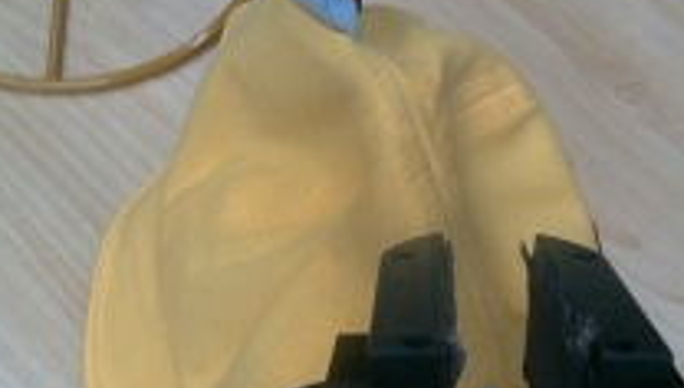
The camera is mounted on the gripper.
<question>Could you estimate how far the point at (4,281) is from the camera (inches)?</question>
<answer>10.1 in from the camera.</answer>
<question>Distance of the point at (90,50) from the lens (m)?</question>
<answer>It's roughly 0.300 m from the lens.</answer>
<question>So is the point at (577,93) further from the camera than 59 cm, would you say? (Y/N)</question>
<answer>N</answer>
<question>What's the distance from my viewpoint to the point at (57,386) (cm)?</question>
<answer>It's roughly 24.2 cm from the lens.</answer>
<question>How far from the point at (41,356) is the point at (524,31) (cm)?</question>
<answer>Best guess: 23.7 cm.</answer>
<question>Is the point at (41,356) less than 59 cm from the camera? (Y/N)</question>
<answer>Y</answer>
